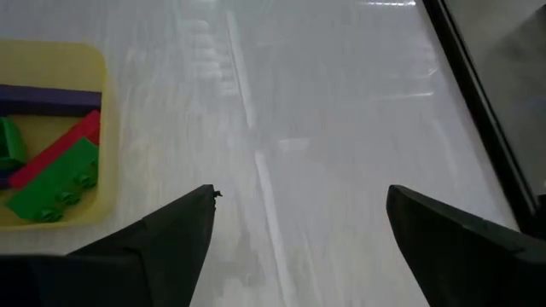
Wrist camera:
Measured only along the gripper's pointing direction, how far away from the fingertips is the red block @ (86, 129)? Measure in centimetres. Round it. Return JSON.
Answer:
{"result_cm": 12}
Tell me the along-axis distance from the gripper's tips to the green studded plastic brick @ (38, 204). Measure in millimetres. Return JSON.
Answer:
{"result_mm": 71}
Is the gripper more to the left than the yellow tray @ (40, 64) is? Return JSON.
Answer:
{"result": false}
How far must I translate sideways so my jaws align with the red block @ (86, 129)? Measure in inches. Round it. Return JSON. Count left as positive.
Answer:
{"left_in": 6}
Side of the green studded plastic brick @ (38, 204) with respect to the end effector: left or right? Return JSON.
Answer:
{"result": "left"}
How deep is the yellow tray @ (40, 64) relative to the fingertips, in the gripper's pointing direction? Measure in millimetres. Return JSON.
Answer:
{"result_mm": 120}
